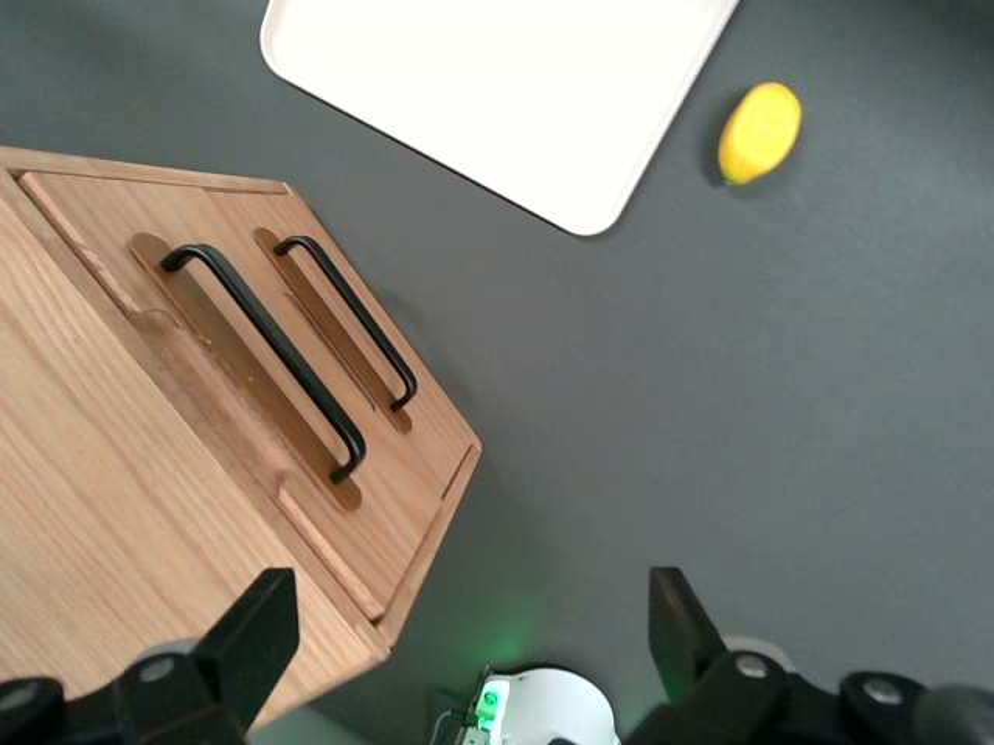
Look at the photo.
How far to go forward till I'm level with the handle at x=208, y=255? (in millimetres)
201 mm

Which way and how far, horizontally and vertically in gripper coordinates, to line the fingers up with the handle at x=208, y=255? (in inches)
6.4 in left, 3.8 in up

